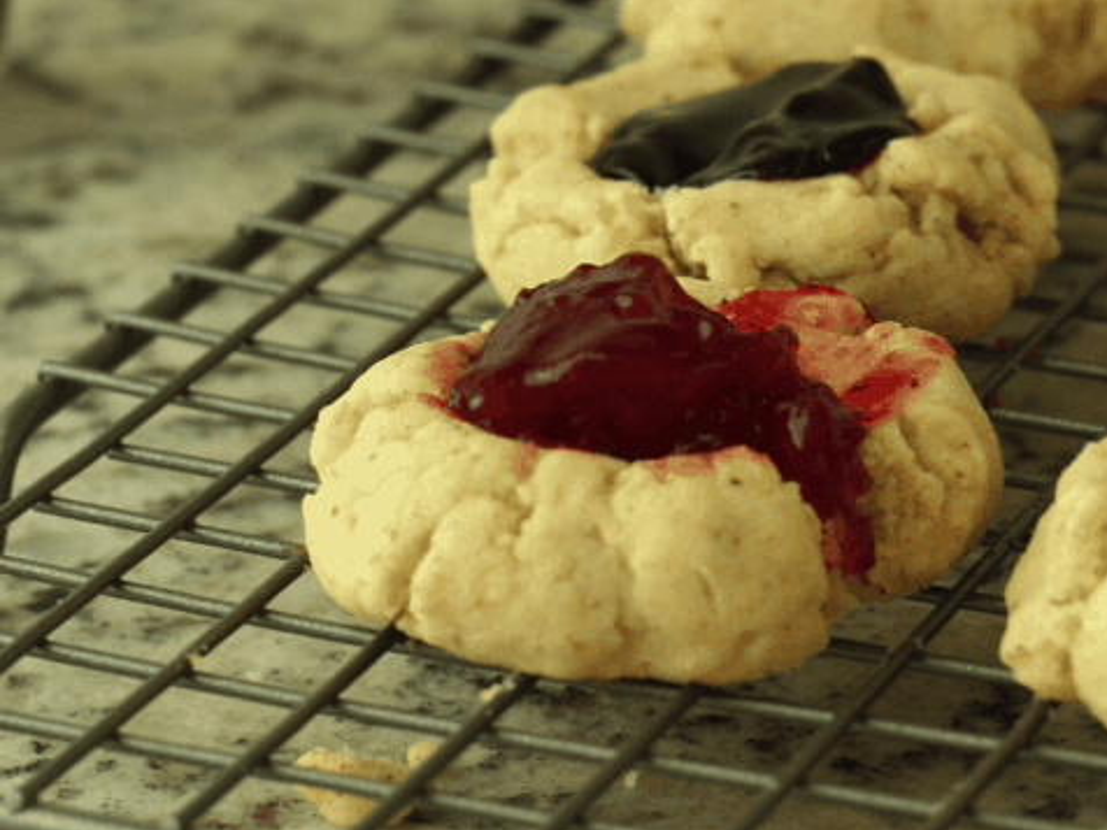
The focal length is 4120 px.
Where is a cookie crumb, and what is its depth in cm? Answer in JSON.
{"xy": [359, 770], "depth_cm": 34.8}
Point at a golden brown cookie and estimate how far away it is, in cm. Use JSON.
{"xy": [636, 521], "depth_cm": 34.8}
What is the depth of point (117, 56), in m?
0.50
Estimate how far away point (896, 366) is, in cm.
37.3
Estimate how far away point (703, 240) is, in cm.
39.1
